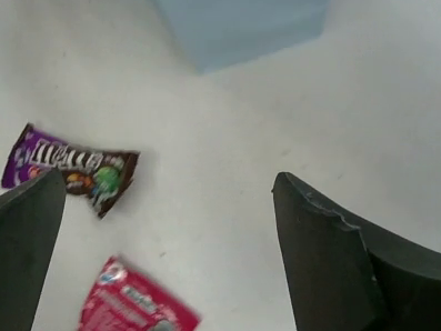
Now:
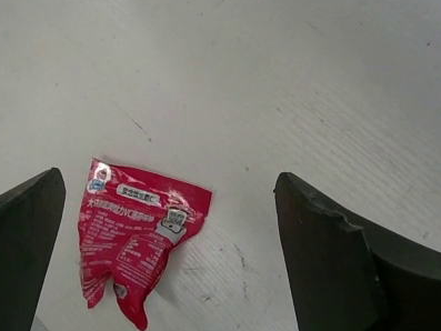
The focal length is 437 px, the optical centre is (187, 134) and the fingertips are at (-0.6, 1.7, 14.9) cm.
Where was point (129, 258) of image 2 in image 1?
out of view
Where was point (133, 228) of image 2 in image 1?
[127, 328]
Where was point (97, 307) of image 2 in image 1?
out of view
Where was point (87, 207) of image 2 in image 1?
[93, 295]
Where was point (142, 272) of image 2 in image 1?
out of view
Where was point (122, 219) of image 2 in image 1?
[120, 316]
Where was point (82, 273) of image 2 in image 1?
out of view
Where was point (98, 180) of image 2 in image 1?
[109, 275]
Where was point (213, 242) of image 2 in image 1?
out of view
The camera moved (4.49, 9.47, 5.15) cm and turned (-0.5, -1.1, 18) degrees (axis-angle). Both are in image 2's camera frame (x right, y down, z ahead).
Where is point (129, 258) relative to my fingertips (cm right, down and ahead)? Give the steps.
Same point in image 1: out of view, so can't triangulate
Depth by eye ≈ 27.2 cm
Right of the camera = (x - centre x) · depth / focal length = (129 - 187) · 27.2 / 437 = -3.6 cm
Down from the camera = (y - centre y) · depth / focal length = (258 - 134) · 27.2 / 437 = 7.7 cm
From the fingertips = (right, down, depth) - fingertips = (-3.6, 7.7, 27.2) - (-0.6, 1.7, 14.9) = (-3.0, 6.0, 12.3) cm
Is that point where the fingertips would close? no
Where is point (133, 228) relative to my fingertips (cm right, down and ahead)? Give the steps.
Same point in image 1: (127, 328)
Lens distortion: small
Without the rotation = (127, 328) rotated by (0.5, 1.1, -18) degrees = (198, 331)
Disparity in y = 331 - 228 = 103 px
Pixels from centre = 331 - 134 = 197 px
Depth = (focal length · move down - pixels from centre · move ahead) / disparity = (437 · 9.47 - 197 · 5.15) / 103 = (4138.39 - 1014.55) / 103 = 3123.84 / 103 = 30.3 cm
Right of the camera = (x - centre x) · depth / focal length = (133 - 187) · 30.3 / 437 = -3.7 cm
Down from the camera = (y - centre y) · depth / focal length = (228 - 134) · 30.3 / 437 = 6.5 cm
From the fingertips = (right, down, depth) - fingertips = (-3.7, 6.5, 30.3) - (-0.6, 1.7, 14.9) = (-3.1, 4.8, 15.4) cm
Is that point where the fingertips would close? no
